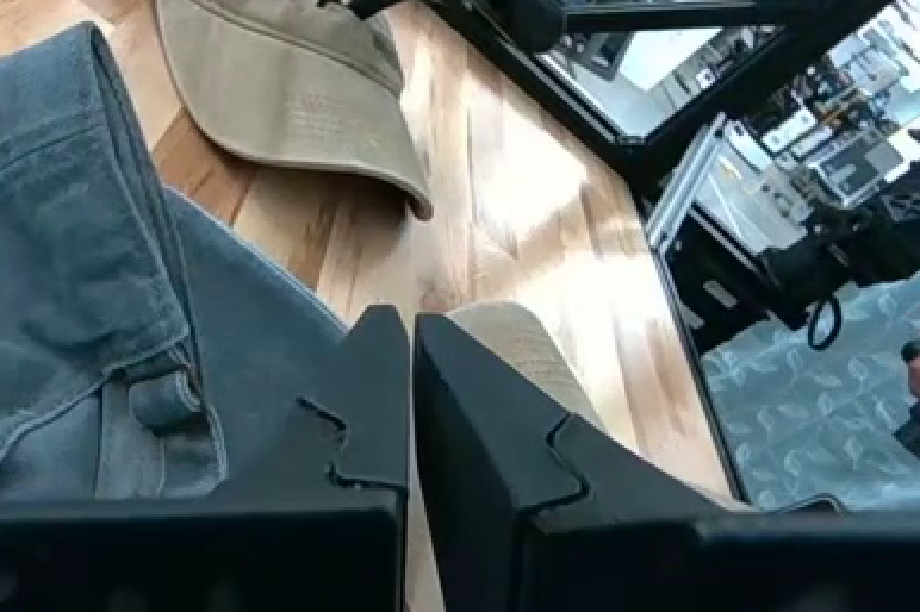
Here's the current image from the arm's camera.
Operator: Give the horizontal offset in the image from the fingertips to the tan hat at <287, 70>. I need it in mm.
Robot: left: 51
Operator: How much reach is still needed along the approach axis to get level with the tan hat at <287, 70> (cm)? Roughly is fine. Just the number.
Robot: 31
